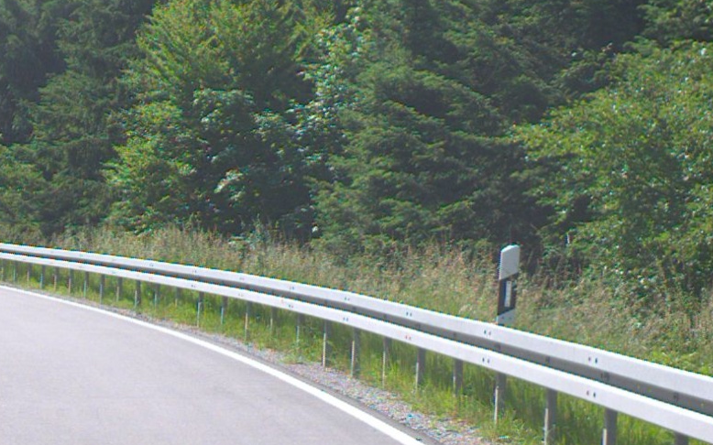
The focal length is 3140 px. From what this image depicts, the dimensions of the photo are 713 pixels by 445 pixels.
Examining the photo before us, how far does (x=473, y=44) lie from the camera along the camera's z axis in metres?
60.2

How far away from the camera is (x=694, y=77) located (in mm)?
40478

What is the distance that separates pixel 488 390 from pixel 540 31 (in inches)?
1105

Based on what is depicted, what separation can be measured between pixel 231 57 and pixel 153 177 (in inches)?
134

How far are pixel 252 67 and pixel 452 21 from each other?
1551cm

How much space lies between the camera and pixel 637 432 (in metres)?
17.9

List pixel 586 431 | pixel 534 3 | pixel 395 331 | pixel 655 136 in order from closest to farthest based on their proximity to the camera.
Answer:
pixel 586 431, pixel 395 331, pixel 655 136, pixel 534 3

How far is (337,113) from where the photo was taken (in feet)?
224

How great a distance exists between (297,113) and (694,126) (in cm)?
3099

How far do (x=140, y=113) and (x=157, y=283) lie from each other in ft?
80.1

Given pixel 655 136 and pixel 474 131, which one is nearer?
pixel 655 136

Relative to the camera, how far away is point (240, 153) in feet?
257

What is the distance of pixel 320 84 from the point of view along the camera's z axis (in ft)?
239

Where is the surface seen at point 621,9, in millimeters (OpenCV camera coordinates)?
(4073, -3257, 48660)

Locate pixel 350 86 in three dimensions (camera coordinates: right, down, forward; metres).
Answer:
(-0.12, -2.91, 67.63)

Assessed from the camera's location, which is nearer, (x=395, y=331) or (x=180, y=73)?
(x=395, y=331)

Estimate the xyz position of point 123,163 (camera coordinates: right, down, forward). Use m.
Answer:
(-5.81, -1.46, 78.24)

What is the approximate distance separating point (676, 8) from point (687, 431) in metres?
30.2

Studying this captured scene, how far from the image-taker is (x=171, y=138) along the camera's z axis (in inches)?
2912

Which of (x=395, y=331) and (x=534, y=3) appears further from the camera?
(x=534, y=3)

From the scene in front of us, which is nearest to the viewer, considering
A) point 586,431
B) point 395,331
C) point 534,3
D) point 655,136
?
point 586,431

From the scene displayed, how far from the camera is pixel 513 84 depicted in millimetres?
59769

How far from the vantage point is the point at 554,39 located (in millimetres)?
51546
